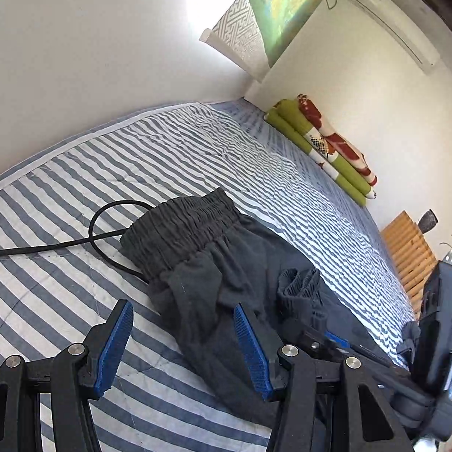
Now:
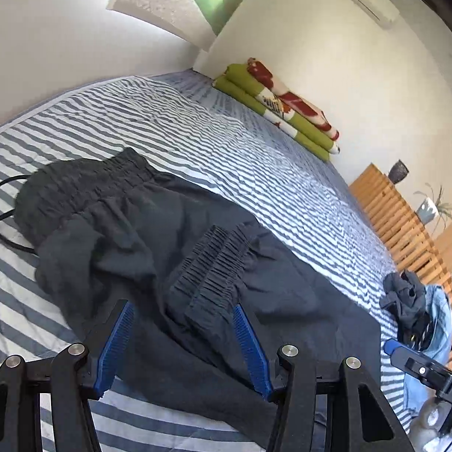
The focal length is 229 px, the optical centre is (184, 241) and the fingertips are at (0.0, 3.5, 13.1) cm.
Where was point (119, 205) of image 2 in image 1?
[226, 246]
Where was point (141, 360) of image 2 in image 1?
[233, 378]
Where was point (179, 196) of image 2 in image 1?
[260, 239]
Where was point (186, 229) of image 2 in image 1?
[268, 271]
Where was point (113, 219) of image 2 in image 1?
[226, 259]
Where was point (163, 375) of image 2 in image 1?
[246, 390]
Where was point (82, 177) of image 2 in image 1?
[199, 216]
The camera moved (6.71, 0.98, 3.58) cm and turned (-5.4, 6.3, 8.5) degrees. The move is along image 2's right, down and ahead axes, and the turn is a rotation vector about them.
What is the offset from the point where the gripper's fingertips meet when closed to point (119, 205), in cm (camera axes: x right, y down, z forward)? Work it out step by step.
In image 1: (226, 246)
Lens distortion: small
Without the rotation = (226, 246) rotated by (5.4, -6.3, -8.5) degrees = (199, 220)
Shift in x = 199 - 119 = 80 px
Pixels from centre = 199 - 184 = 15 px
Depth = (focal length × move right - pixels from centre × move ahead) / shift = (229 × 6.71 - 15 × 3.58) / 80 = (1536.59 - 53.7) / 80 = 1482.89 / 80 = 18.5 cm
Right of the camera ≈ -5.5 cm
Down from the camera ≈ -3.0 cm
Offset = (right, down, depth) - fingertips = (-5.5, -3.0, 18.5) - (0.0, 3.5, 13.1) = (-5.5, -6.5, 5.4) cm
Would closing now pinch that exact spot? no
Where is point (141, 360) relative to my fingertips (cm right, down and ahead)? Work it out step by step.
In image 1: (233, 378)
Lens distortion: too large to triangulate
Depth ≈ 14.2 cm
Right of the camera ≈ -3.0 cm
Down from the camera ≈ 8.3 cm
Offset = (right, down, depth) - fingertips = (-3.0, 8.3, 14.2) - (0.0, 3.5, 13.1) = (-3.0, 4.8, 1.1) cm
Would closing now pinch that exact spot? no
